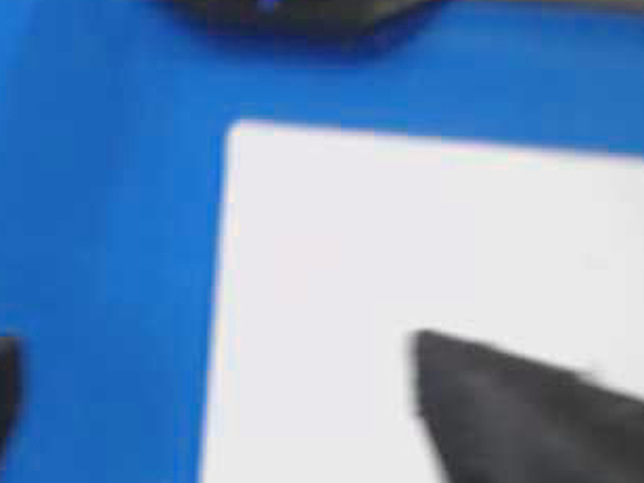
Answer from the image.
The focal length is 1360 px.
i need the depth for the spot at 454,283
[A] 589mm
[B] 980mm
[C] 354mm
A
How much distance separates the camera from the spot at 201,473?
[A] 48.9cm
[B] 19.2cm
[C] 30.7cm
A
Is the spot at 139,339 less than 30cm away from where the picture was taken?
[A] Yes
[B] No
B
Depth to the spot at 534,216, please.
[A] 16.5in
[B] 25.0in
B
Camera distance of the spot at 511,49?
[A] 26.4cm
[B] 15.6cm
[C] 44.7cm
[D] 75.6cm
D
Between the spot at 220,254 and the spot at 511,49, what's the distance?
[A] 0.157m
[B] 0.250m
B
